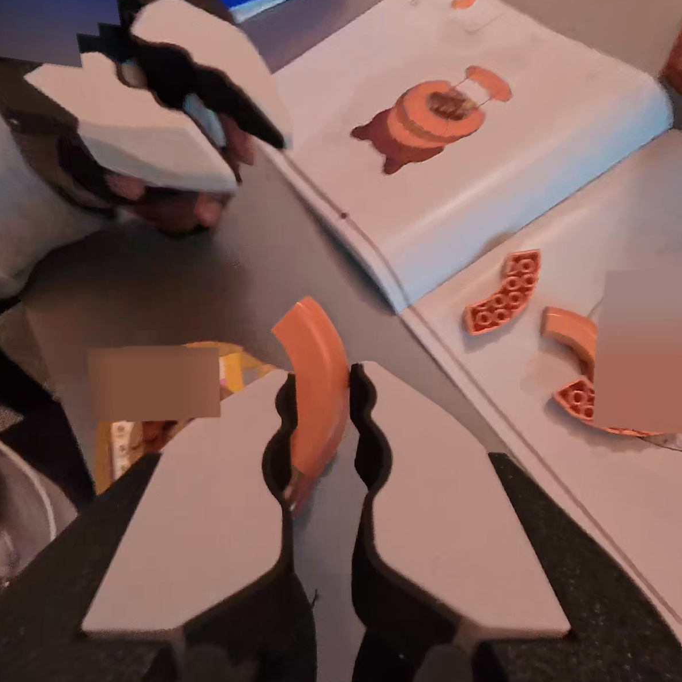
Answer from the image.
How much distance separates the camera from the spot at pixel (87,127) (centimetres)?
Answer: The camera is 16.4 cm from the spot at pixel (87,127).
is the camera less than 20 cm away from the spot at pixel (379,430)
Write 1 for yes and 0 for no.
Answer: 1
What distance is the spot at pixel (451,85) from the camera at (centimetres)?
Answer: Roughly 30.4 cm.
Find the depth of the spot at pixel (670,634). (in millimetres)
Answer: Depth: 58 mm.
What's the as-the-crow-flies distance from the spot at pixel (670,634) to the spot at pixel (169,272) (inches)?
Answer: About 11.1 in, straight-line.
